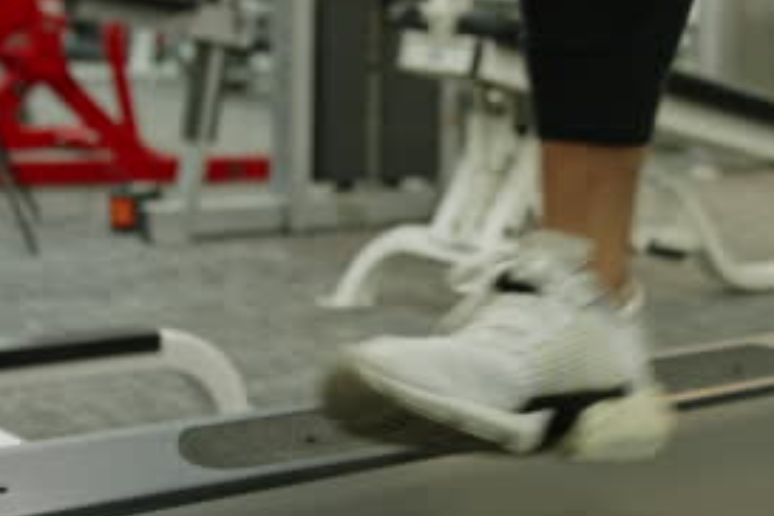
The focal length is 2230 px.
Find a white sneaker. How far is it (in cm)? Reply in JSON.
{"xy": [514, 369], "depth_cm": 177.1}
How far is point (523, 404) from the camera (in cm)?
177.4
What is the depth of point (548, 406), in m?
1.782
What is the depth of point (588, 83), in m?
1.798
